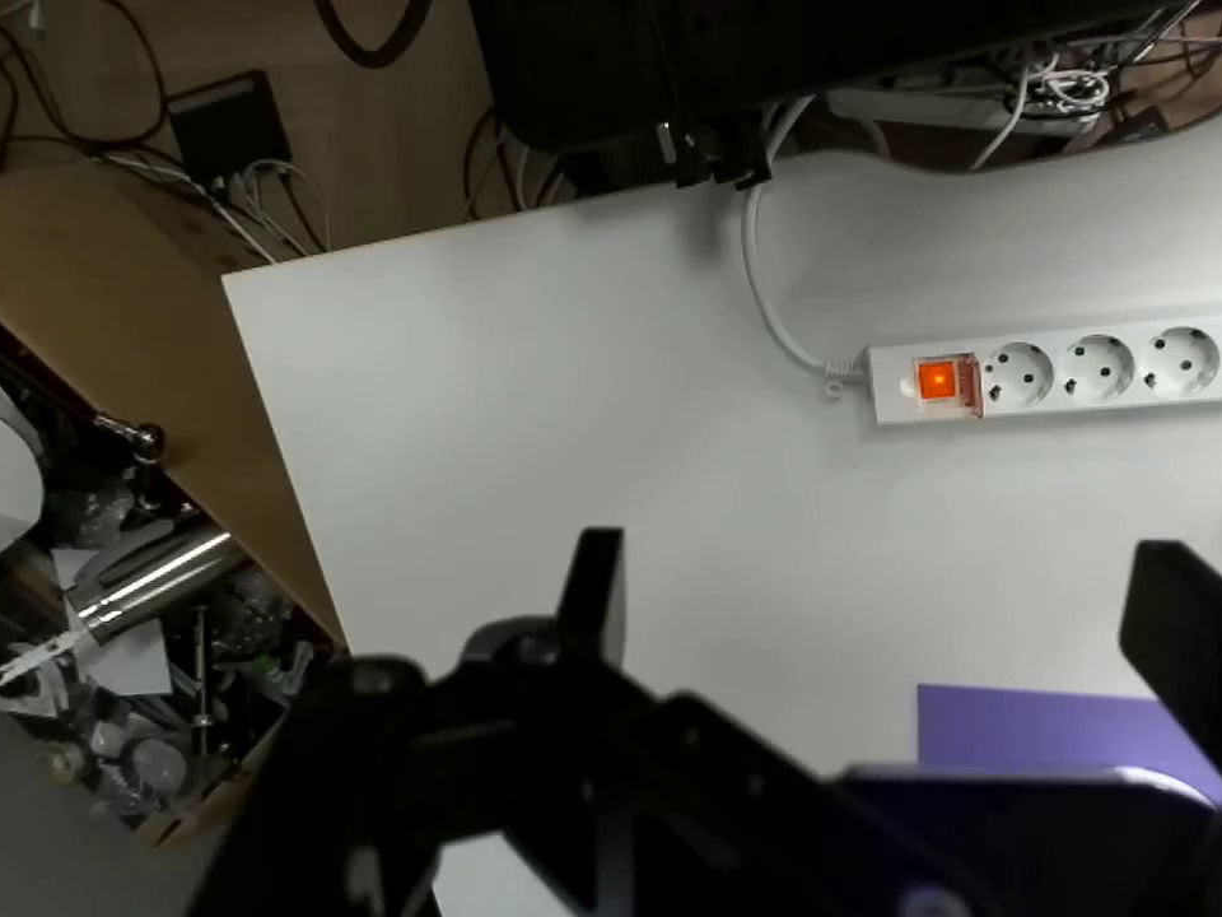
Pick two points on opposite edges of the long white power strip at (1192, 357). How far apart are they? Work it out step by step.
True span ~ 5.0 cm
Endpoints: (1189, 314), (1196, 401)
Span in the image = sqrt((1196 - 1189)**2 + (401 - 314)**2) = 87 px
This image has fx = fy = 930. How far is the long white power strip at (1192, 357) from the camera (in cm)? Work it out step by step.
Depth = focal length * true span / span in the image = 930 * 5.0 / 87 = 53.4 cm
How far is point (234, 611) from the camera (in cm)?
138.5
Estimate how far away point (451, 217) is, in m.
1.472
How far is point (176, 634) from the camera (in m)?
1.388
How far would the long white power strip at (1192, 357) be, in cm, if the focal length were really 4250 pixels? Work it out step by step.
Depth = focal length * true span / span in the image = 4250 * 5.0 / 87 = 244.3 cm
